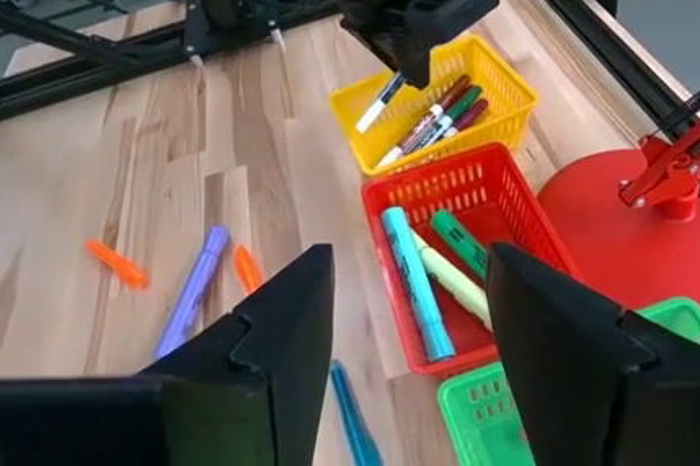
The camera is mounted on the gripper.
Imagine a barrier running down the right edge of the frame. Which would be nearer to it sideways, the blue marker at (394, 219) or the orange marker at (124, 269)? Return JSON. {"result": "the blue marker"}
Between the claim that the blue marker at (394, 219) is further left than the orange marker at (124, 269) and the claim that the orange marker at (124, 269) is further left than the blue marker at (394, 219), which is correct, the second claim or the first claim? Return JSON. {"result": "the second claim"}
